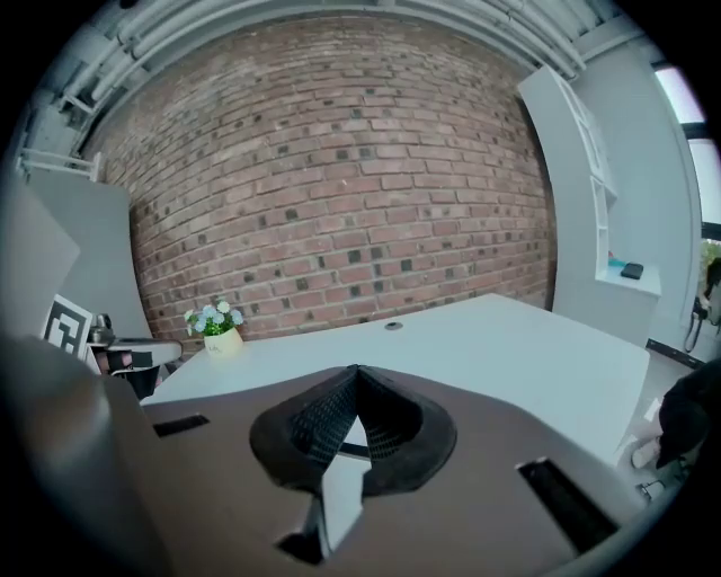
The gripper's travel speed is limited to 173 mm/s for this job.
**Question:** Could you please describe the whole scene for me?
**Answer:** A wide fisheye view looks over a white table in front of a brick wall, with a potted bunch of flowers standing toward the left. The gripper's dark jaws fill the lower middle of the view. White shelving and a window are on the right, and pale pipes run along the ceiling.

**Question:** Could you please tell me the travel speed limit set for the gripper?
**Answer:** The travel speed limit is 173 mm/s.

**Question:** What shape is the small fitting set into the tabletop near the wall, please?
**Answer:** Round, like a disc

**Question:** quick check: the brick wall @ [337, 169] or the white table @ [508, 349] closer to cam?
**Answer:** the white table

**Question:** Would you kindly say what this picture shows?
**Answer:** It shows a gripper's view of a mostly clear white table in an indoor room, with a brick wall behind it and a pot of flowers on the left.

